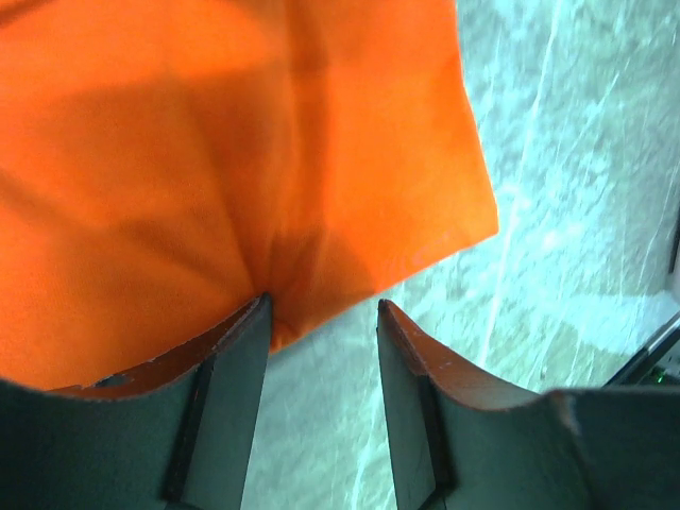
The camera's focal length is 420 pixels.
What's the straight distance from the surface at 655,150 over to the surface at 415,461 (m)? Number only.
0.366
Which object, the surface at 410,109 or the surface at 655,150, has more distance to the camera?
surface at 655,150
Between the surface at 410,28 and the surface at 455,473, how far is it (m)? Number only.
0.157
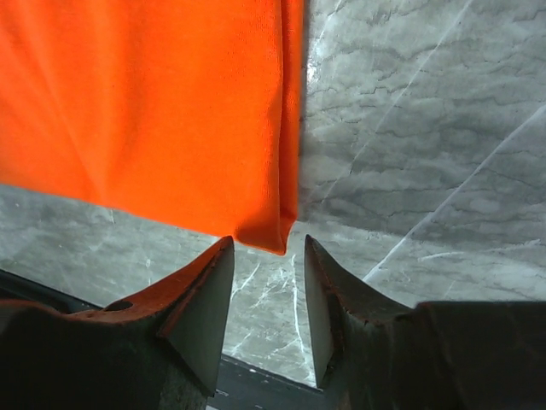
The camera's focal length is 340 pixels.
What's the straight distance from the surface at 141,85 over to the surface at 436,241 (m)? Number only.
0.145
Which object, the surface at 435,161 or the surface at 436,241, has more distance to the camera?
surface at 436,241
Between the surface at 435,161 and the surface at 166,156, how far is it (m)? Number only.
0.117
